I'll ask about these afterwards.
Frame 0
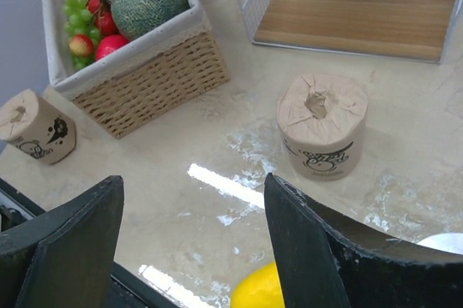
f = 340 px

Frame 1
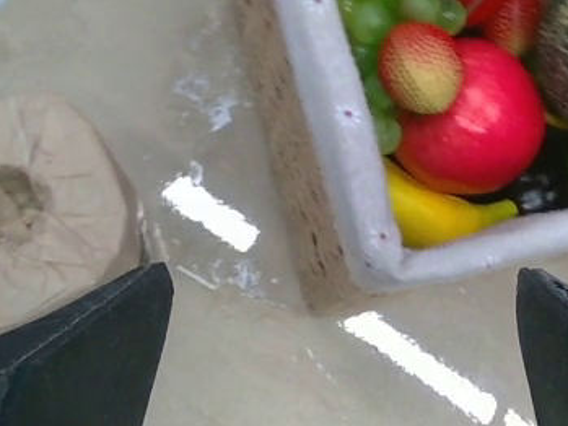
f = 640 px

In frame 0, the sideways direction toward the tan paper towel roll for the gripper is right.
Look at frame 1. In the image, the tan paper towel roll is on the left.
